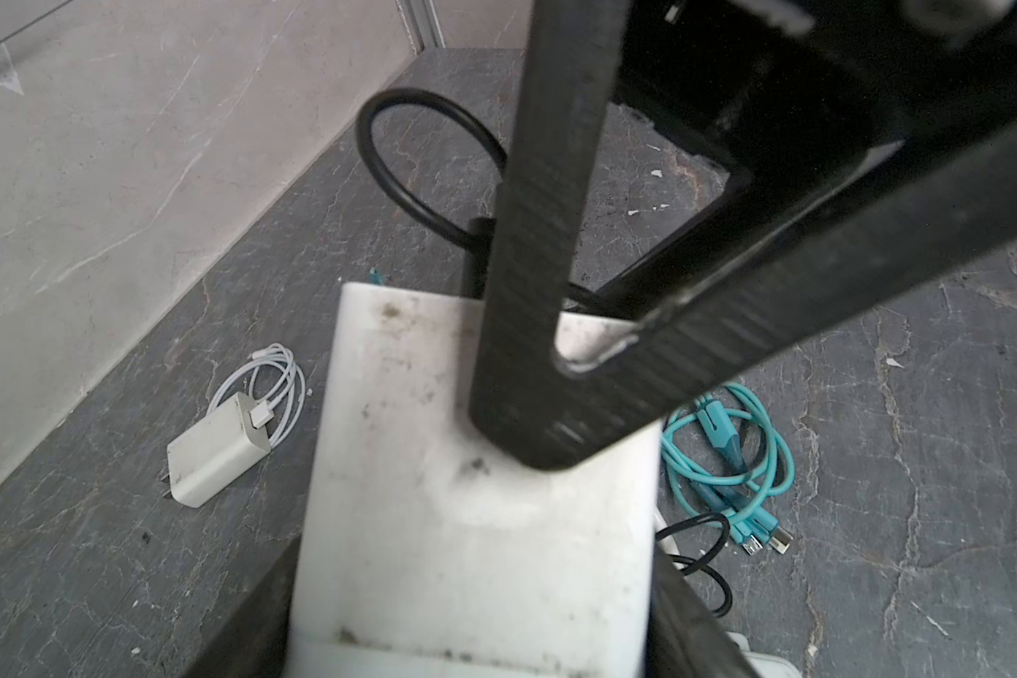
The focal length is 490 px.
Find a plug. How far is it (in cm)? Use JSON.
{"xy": [220, 451], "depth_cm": 32.4}
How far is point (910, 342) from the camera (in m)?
0.276
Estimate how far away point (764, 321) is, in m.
0.055
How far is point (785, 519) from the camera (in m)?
0.243
